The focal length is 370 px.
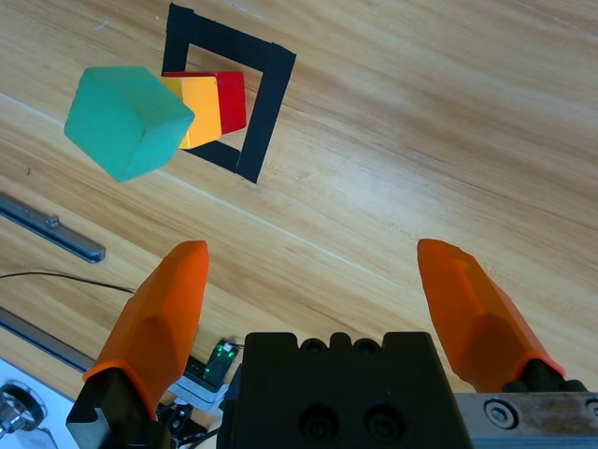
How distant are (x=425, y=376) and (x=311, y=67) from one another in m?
0.230

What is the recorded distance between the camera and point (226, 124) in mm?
252

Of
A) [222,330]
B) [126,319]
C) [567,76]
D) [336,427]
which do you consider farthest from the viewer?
[222,330]

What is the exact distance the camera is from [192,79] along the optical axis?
209mm

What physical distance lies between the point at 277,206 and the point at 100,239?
21.1cm

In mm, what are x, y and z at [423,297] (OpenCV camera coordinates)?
(101, 53, 296)

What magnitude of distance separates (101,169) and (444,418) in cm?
36.6

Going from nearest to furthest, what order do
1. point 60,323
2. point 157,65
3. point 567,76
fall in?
point 567,76 → point 157,65 → point 60,323

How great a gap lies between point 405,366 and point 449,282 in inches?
2.14

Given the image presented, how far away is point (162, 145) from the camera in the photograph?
0.191 m

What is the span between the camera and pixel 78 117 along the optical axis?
181 millimetres

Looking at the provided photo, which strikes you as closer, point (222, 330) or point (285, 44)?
point (285, 44)

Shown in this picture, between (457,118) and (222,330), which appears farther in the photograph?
(222,330)

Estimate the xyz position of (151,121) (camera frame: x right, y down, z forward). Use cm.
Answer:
(-7.0, -5.3, 17.3)

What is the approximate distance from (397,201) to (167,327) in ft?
0.677

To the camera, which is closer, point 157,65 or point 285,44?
point 285,44

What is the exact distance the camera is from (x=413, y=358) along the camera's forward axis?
2.98 inches

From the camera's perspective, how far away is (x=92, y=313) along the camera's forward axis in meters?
0.440

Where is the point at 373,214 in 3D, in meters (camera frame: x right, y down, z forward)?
(0.057, -0.014, 0.281)

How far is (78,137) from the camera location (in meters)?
0.186

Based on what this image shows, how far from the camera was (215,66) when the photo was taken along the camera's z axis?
27.2 cm

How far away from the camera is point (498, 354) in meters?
0.098

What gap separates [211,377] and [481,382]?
34.2cm
